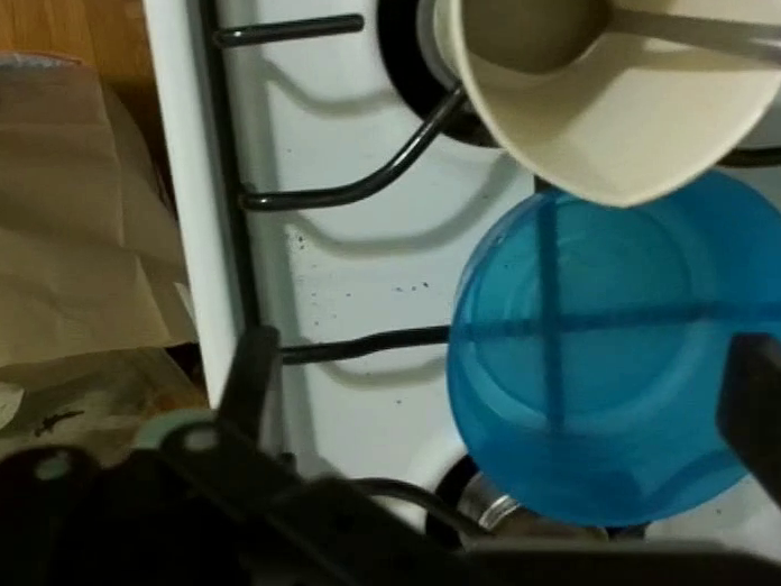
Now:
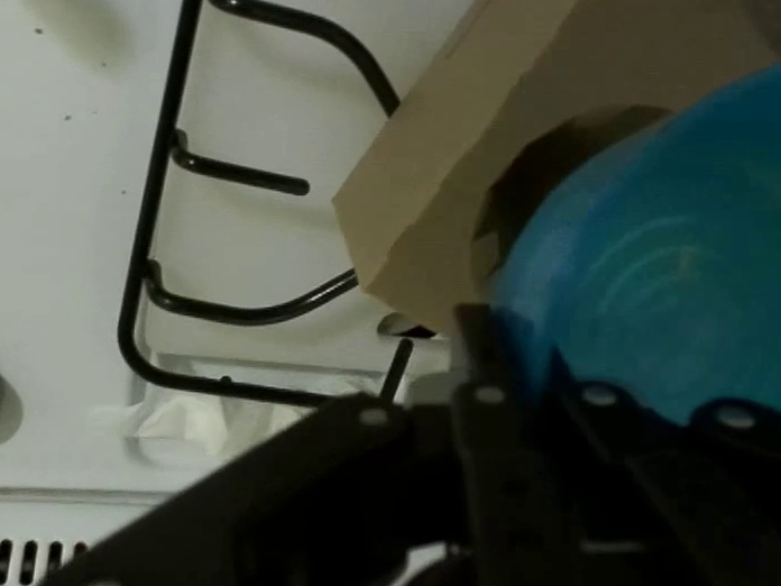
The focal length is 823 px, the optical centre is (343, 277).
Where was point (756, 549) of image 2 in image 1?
on the gripper
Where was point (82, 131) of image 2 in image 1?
out of view
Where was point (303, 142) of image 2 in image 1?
out of view
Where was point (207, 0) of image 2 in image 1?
out of view
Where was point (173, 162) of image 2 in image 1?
out of view
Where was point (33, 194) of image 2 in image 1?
out of view
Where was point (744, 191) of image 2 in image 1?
out of view
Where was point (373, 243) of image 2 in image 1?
out of view
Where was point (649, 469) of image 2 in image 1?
on the gripper
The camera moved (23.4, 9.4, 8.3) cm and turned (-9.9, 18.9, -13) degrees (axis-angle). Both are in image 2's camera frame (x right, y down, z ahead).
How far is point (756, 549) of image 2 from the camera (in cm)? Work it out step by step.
In image 1: it moves with the camera, so can't triangulate
Depth ~ 8.6 cm
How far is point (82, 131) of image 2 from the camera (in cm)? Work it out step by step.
In image 1: out of view, so can't triangulate
Depth ~ 32.8 cm
